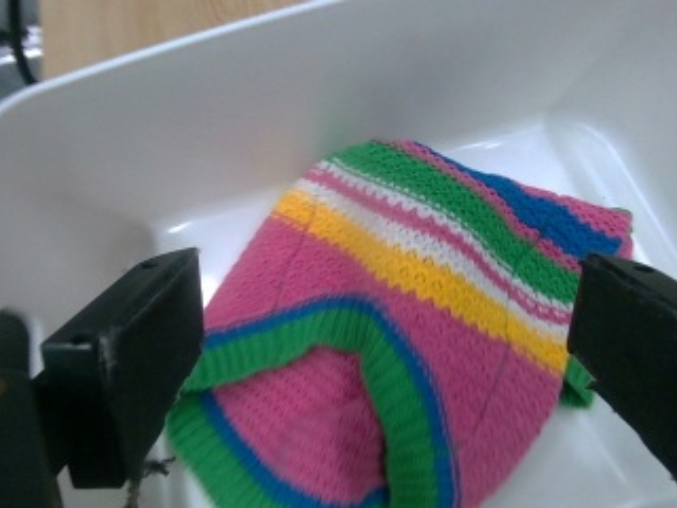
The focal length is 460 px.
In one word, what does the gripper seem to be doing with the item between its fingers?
Grasping
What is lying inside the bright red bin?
The bin is white, not red, and a striped knitted item is lying in it.
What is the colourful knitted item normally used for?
Keeping the head warm
Report the depth value at the striped hat at pixel (400, 318). Use cm.
The camera is 16.0 cm from the striped hat at pixel (400, 318).
Depth-wise, the spot at pixel (428, 248) or the spot at pixel (166, 216): which comes first?
Should be the spot at pixel (428, 248).
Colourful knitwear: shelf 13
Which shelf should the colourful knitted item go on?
Shelf 13
